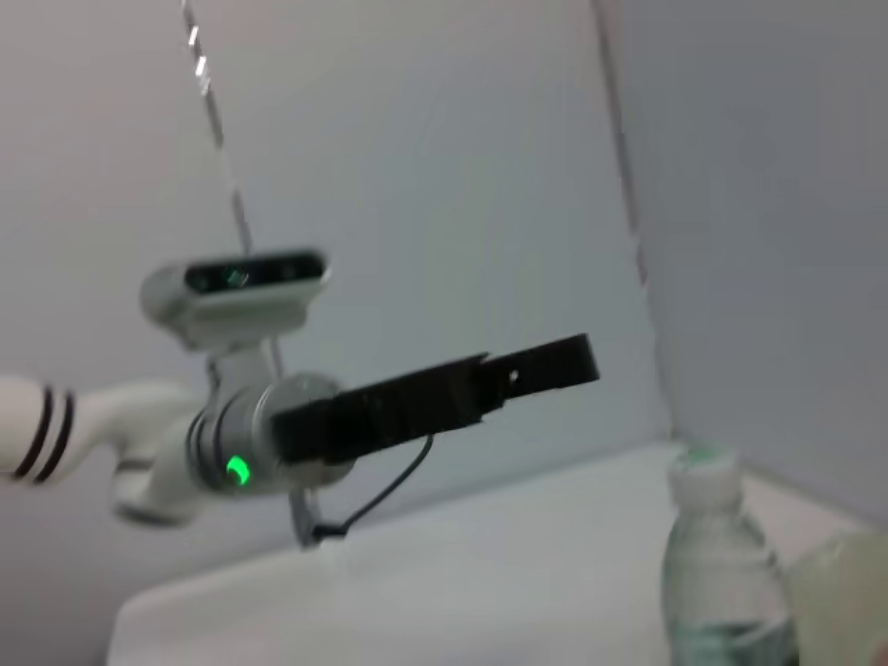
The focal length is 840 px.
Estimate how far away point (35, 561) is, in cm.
79.6
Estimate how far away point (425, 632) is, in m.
0.604
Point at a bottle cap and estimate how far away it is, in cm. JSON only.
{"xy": [704, 475], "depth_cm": 39.4}
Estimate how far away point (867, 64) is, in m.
0.559
